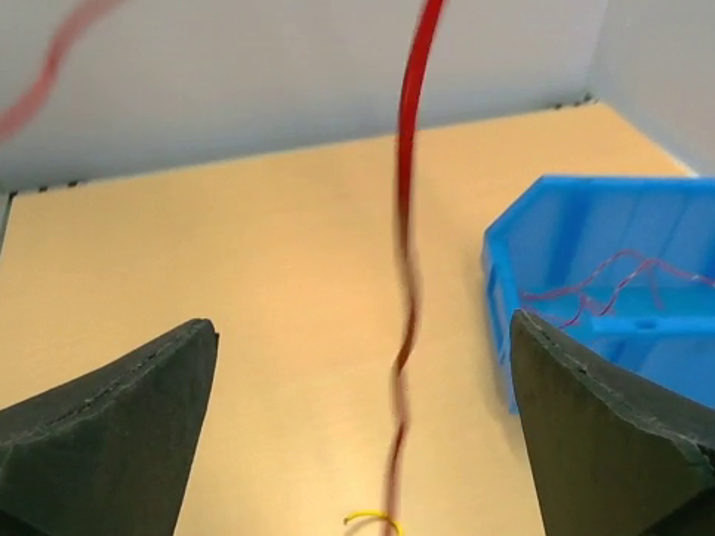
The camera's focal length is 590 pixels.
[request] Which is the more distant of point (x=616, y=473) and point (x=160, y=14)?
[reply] Point (x=160, y=14) lies farther out.
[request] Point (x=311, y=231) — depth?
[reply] Its depth is about 55.8 centimeters.
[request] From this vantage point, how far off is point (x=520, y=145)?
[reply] Estimated at 66.3 centimeters.
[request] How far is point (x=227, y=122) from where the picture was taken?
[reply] The camera is 66.4 centimeters from point (x=227, y=122).
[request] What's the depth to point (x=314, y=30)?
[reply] Depth: 62.2 centimeters.
